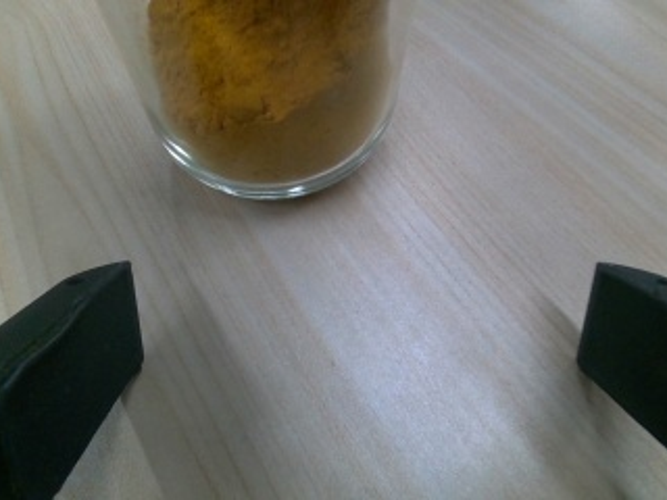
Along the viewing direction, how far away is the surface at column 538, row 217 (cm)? 14.6 cm
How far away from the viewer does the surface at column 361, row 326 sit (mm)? 126 mm
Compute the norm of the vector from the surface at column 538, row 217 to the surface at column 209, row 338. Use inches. 4.2 in
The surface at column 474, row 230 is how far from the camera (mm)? 143 mm
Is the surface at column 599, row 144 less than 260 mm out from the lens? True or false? True
